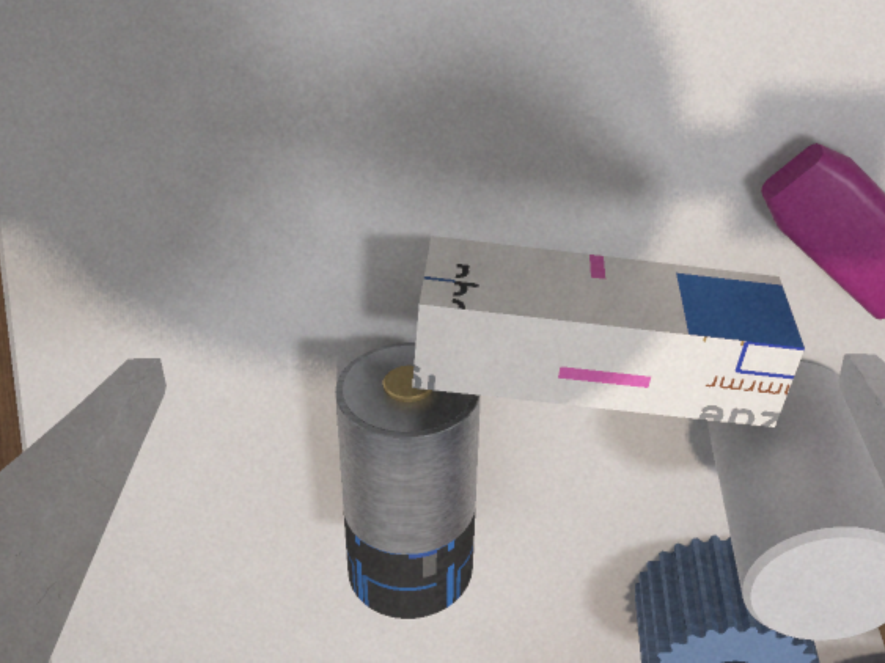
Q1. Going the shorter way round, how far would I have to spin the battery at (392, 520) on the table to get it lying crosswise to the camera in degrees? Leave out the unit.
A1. 89

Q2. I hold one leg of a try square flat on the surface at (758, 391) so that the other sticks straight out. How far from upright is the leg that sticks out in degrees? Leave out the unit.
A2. 0

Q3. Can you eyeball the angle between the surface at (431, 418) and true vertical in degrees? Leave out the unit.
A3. 0

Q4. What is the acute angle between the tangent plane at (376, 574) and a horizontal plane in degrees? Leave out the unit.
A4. 24

